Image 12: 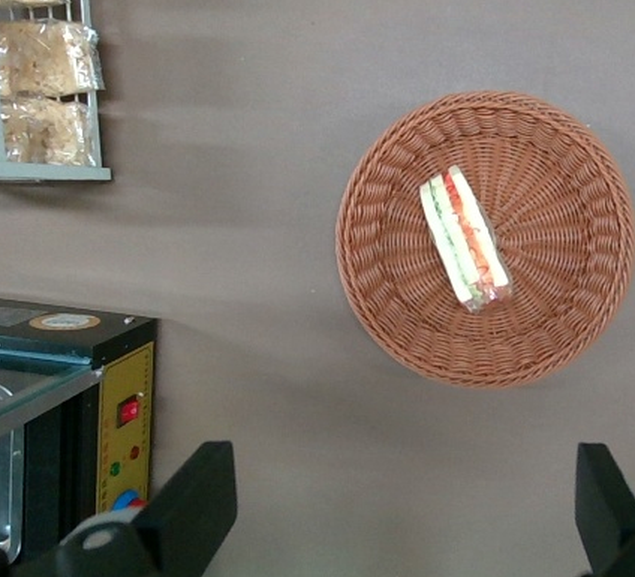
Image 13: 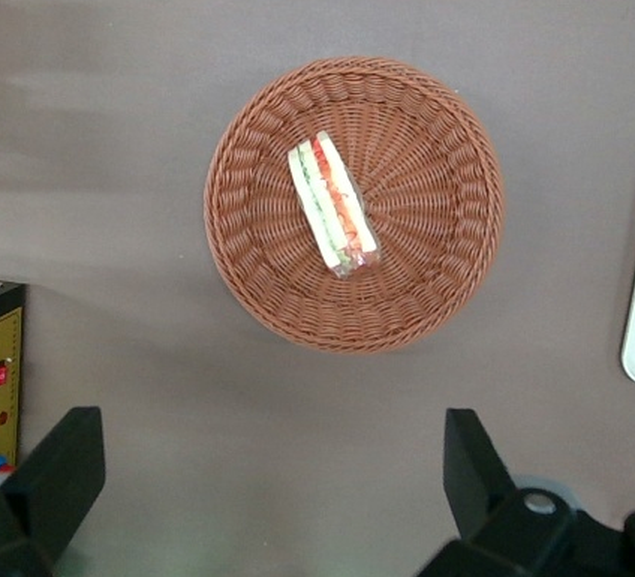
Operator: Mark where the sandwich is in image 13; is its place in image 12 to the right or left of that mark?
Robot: right
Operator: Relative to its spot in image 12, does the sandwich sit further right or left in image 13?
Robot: left
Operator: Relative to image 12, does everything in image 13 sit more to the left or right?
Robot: left
